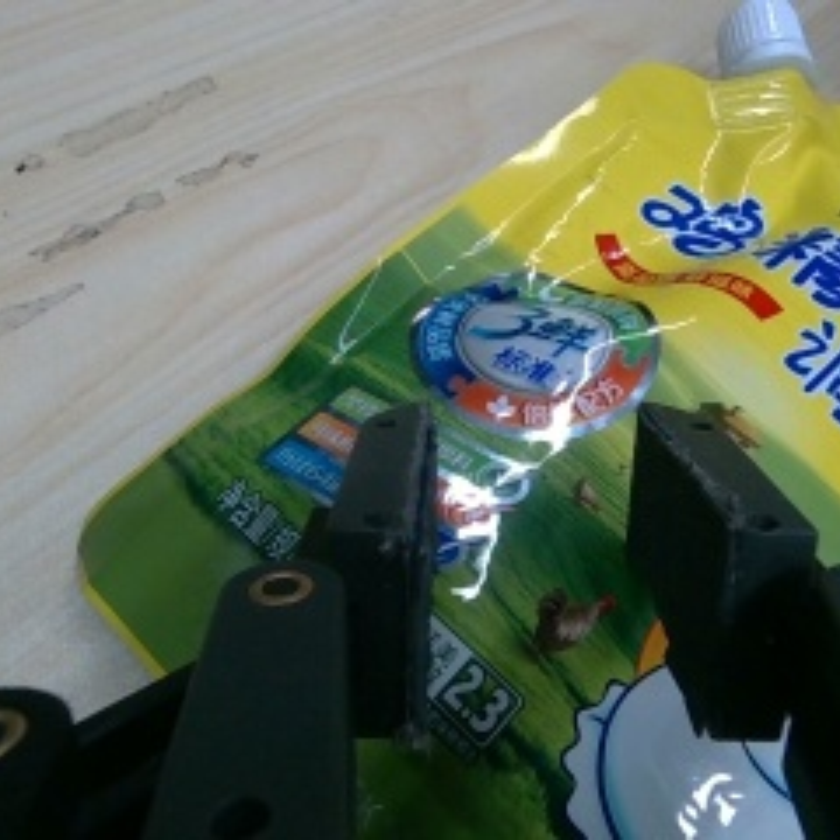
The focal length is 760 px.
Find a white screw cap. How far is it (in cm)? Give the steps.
Position in the image: (761, 40)
Edges: (719, 40), (803, 40)
Apparent size = 803 - 719 = 84 px
Actual size ~ 1.9 cm
Depth = focal length * actual size / apparent size = 760 * 1.9 / 84 = 17.2 cm
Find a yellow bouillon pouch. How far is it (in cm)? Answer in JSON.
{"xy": [740, 253], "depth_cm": 15.0}
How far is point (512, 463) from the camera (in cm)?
10.8
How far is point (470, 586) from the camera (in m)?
0.111
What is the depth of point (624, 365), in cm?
12.8
